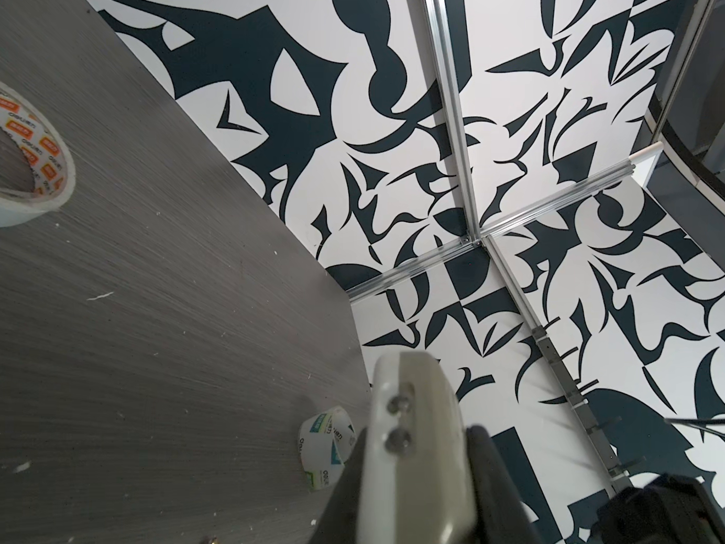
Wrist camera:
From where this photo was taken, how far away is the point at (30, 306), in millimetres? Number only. 265
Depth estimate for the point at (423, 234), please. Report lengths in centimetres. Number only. 98.7
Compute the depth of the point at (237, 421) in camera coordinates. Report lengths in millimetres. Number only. 405
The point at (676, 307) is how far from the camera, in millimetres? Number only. 759
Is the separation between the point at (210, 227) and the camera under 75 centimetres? yes
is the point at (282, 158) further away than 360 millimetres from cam yes
